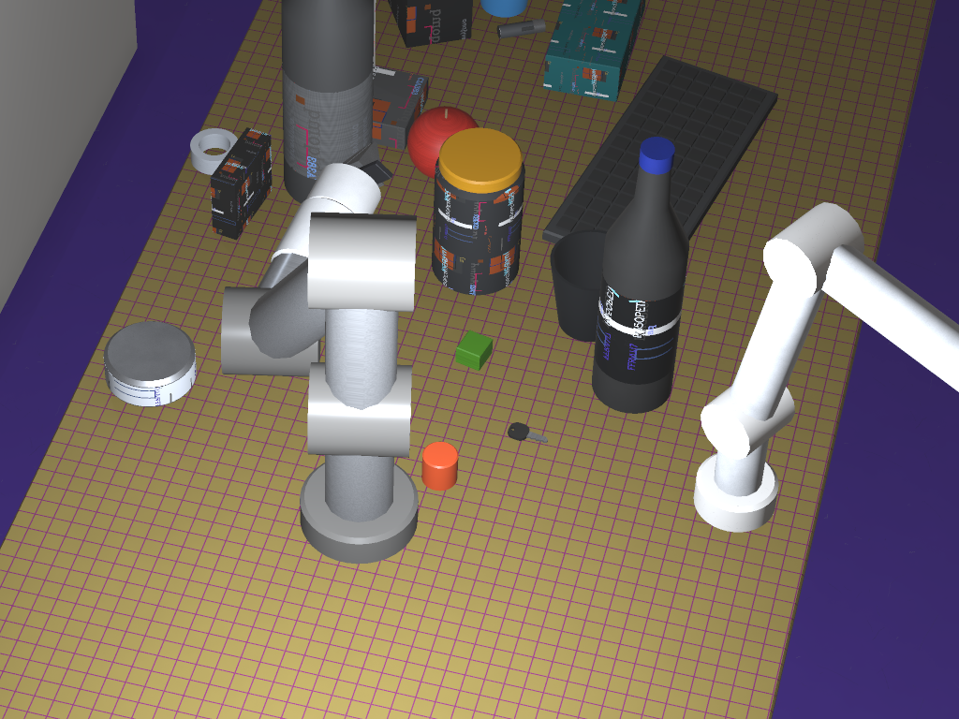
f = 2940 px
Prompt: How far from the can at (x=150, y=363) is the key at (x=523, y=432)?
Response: 0.35 m

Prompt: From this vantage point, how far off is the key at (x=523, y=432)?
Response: 2.72 m

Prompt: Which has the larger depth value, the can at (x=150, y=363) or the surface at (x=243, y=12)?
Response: the surface at (x=243, y=12)

